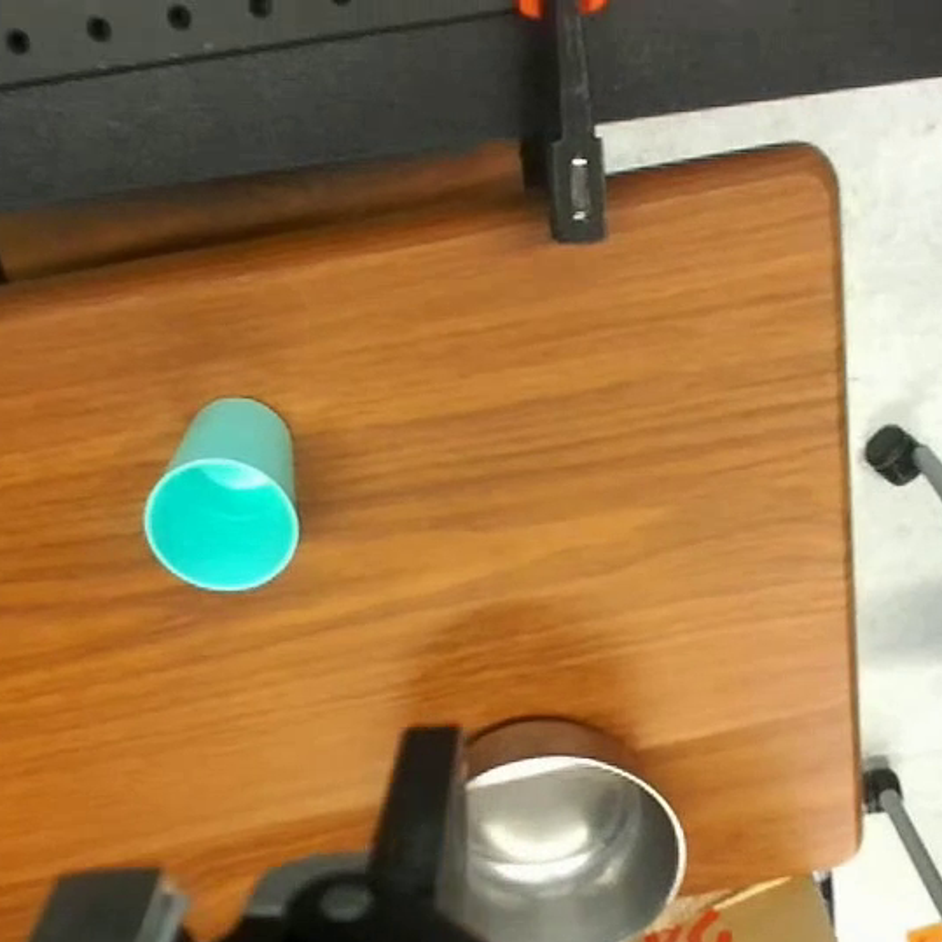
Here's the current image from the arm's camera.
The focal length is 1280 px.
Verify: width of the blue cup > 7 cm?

Nope.

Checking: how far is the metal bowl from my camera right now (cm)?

58.8 cm or so.

